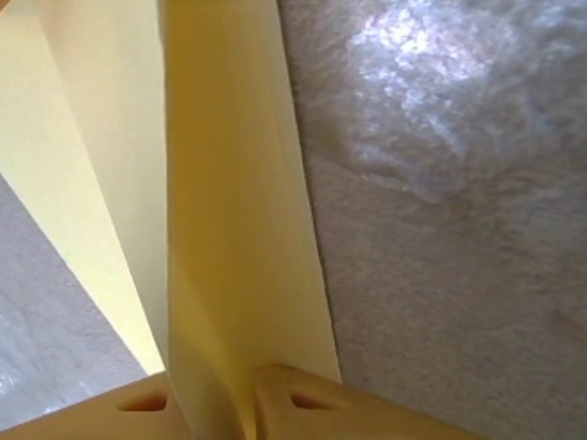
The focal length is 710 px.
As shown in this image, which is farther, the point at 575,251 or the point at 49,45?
the point at 49,45

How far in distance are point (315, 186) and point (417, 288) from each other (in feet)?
0.045

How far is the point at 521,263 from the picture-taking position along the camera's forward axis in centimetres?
5.9

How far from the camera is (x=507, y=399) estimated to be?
6.8 cm

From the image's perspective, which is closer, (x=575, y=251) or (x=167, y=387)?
(x=575, y=251)

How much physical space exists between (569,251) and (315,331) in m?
0.033

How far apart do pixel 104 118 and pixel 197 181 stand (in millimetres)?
21

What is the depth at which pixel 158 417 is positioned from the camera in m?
0.077

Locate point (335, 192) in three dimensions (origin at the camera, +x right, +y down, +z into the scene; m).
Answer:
(0.004, -0.003, 0.069)

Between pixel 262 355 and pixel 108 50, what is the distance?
0.040 m

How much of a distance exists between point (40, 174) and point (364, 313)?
6.1 cm

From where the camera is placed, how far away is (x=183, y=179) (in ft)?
0.245

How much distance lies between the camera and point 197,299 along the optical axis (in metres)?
0.080

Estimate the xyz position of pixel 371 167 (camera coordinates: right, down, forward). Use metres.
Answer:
(0.007, -0.005, 0.064)

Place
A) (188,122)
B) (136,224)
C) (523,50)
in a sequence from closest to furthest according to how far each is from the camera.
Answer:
(523,50) < (188,122) < (136,224)

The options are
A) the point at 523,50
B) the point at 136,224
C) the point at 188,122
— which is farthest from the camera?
the point at 136,224

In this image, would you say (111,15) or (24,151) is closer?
(111,15)

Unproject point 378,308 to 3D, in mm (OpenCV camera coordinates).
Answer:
(8, 9, 74)

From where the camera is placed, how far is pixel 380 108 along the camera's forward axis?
0.060 m

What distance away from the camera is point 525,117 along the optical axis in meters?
0.052

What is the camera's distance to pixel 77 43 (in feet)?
0.272

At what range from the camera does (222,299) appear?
8.0 cm

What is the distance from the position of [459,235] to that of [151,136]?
0.039 metres
